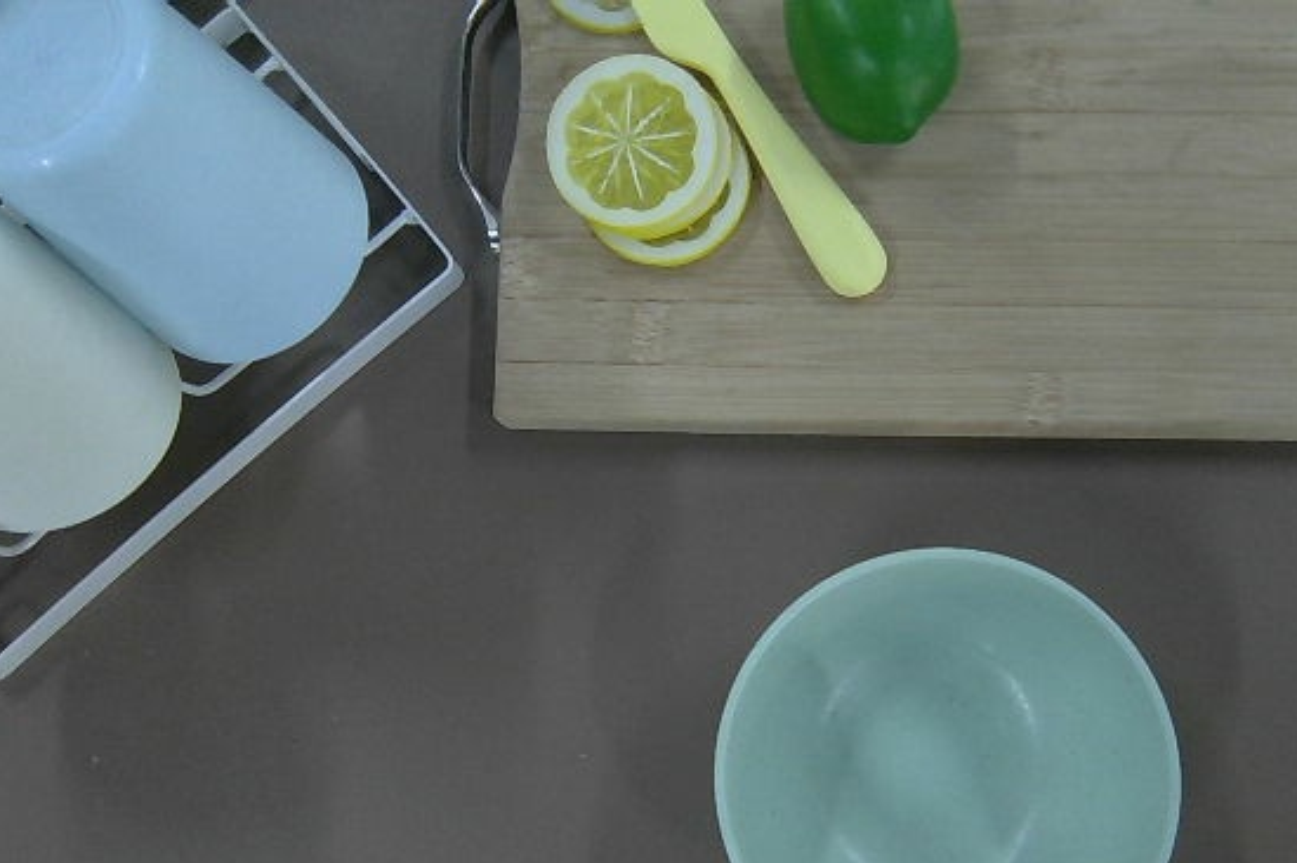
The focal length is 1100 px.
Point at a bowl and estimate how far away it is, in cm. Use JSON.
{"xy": [946, 776], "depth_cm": 37.7}
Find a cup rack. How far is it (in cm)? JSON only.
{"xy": [50, 576], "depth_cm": 39.9}
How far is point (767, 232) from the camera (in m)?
0.383
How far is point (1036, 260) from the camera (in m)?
0.378
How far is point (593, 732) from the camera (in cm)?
38.8
